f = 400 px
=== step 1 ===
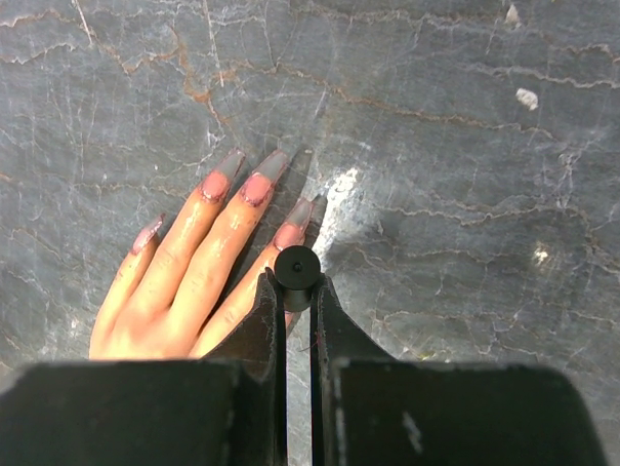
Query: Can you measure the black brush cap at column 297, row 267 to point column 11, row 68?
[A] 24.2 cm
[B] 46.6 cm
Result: A
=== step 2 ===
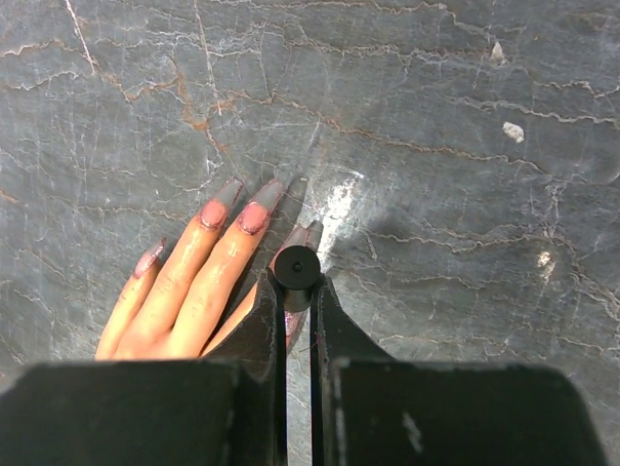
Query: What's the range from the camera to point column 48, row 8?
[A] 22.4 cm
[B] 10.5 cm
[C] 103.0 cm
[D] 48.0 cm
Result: A
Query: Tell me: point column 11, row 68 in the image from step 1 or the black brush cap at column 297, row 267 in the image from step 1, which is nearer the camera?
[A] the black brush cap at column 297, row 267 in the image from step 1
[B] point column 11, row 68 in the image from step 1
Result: A
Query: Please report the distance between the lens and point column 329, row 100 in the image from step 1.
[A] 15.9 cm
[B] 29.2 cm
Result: A
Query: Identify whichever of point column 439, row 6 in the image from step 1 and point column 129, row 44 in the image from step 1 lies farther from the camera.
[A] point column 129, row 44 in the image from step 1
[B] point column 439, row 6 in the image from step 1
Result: A
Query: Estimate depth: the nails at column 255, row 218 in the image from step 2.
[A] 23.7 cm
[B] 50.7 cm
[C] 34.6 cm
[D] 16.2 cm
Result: D
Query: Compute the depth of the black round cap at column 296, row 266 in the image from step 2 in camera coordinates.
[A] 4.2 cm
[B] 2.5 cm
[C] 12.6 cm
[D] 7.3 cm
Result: C
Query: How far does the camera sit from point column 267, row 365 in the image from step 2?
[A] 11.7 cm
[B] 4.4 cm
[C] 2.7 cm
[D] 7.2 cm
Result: D
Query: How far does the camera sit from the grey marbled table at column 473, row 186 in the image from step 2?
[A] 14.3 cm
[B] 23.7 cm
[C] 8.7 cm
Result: A
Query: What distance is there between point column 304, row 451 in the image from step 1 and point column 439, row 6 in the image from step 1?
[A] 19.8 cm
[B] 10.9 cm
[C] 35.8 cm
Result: A
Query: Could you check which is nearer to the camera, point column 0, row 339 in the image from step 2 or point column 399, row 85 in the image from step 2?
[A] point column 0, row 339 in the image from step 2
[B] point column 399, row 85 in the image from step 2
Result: B
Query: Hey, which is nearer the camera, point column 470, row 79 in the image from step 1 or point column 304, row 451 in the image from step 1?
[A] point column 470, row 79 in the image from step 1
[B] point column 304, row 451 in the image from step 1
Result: A
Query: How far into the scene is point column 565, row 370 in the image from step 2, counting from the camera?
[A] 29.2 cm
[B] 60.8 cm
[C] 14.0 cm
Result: C
